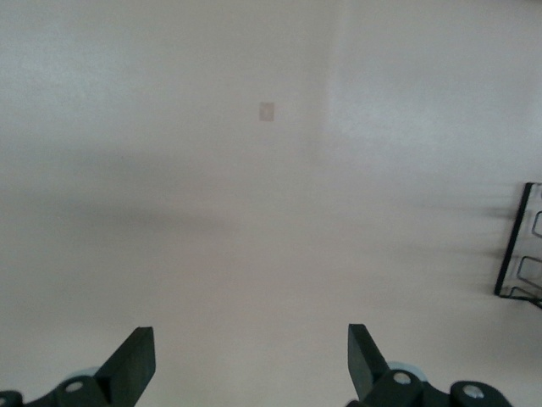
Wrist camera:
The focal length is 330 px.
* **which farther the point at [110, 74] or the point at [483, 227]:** point at [483, 227]
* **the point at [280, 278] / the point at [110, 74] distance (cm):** 44.8
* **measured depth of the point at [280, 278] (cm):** 60.8
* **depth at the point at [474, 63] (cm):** 53.9
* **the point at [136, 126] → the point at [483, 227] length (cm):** 64.1
